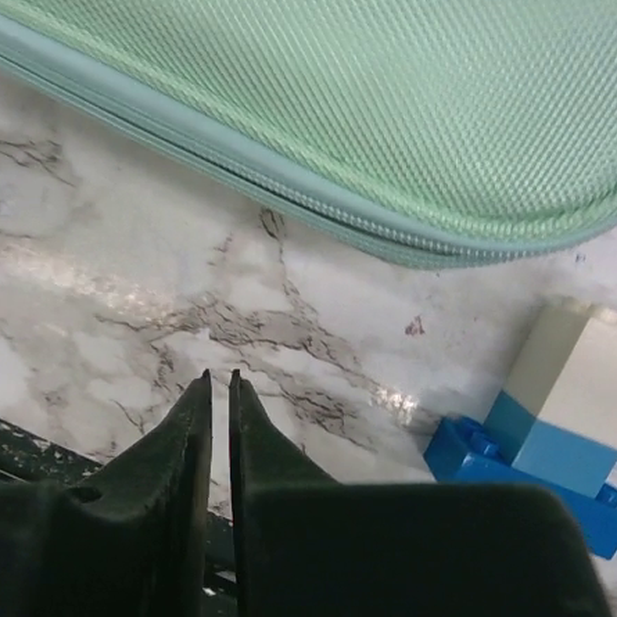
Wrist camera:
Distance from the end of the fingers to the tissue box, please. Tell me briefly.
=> I can't tell, because I don't see any tissue box.
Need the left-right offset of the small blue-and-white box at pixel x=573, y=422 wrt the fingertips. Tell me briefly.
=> It's 117 mm to the right.
